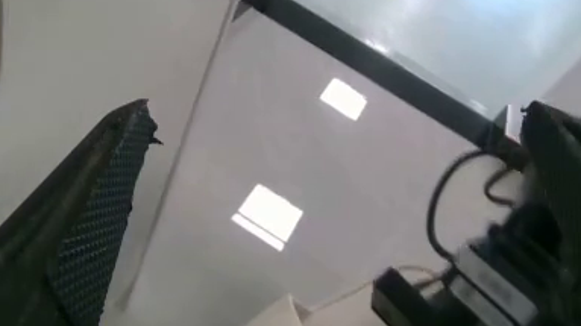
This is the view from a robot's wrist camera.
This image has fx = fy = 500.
Please report the distance between the lens and point (161,159).
A) 872mm B) 550mm
B
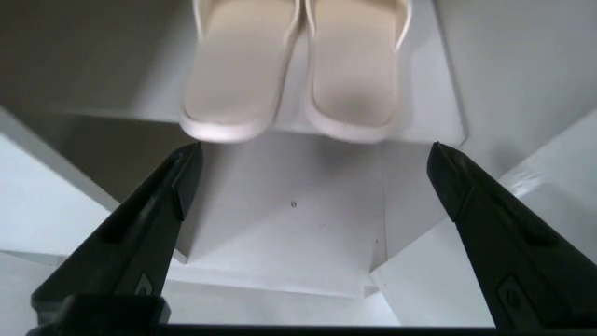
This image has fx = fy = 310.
Please report the distance between the lens and point (393,31).
A) 276mm B) 159mm C) 479mm
A
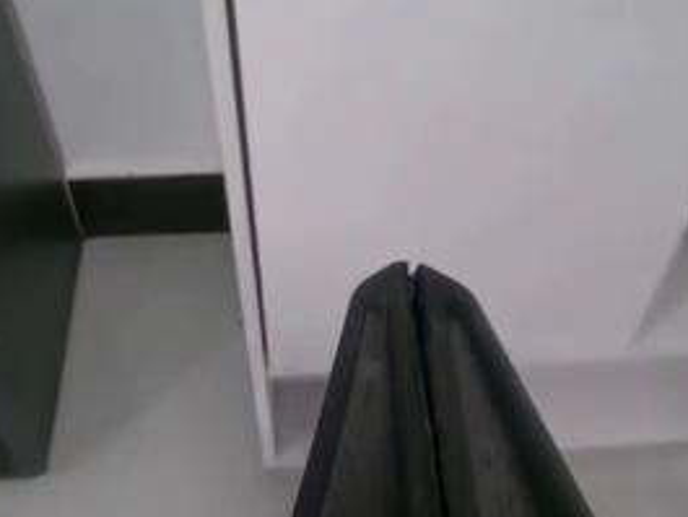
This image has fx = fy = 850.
Please report the distance between the lens and point (614,352).
A) 611mm B) 884mm C) 423mm D) 292mm
A
